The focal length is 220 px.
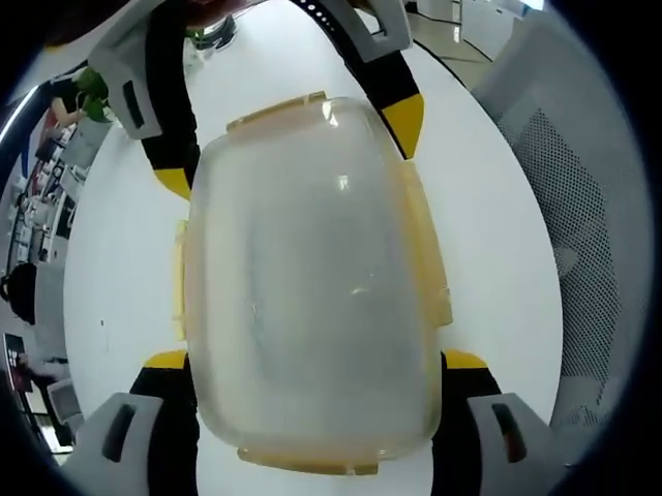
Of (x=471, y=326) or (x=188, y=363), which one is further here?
(x=471, y=326)

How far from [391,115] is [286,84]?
23.4 cm

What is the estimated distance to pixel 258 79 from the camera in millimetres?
246

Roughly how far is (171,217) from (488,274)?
0.313 m

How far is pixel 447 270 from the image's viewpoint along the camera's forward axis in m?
0.135

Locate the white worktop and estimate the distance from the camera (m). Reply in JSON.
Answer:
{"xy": [497, 238], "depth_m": 0.129}

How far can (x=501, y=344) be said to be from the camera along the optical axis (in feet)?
0.361

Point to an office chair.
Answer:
(580, 207)

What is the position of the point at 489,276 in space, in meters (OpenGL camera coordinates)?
(0.118, -0.018, -0.125)

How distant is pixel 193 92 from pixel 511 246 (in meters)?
0.557

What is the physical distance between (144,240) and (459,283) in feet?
1.124

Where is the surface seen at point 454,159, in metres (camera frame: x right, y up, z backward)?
(0.109, 0.078, -0.151)

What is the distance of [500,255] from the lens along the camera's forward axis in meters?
0.126

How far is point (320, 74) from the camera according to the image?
21.6 centimetres

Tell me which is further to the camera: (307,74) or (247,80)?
(247,80)

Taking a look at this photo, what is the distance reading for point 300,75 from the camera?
223 millimetres

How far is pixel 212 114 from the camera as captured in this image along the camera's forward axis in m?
0.246

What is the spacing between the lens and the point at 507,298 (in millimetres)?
117

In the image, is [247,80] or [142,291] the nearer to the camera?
[142,291]
